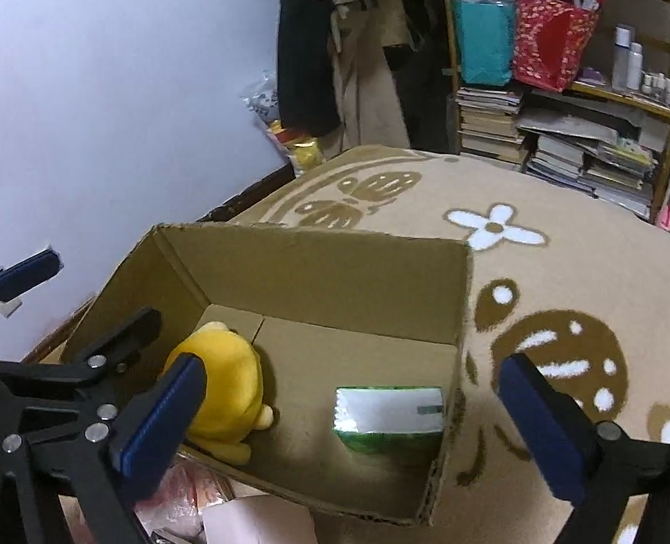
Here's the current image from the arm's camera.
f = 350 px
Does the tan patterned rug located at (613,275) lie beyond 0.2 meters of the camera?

Yes

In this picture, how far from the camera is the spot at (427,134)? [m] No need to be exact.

1.11

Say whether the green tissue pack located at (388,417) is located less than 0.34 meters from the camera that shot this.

Yes

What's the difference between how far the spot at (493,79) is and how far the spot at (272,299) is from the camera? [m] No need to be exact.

0.51

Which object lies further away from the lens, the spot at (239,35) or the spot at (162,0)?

spot at (239,35)

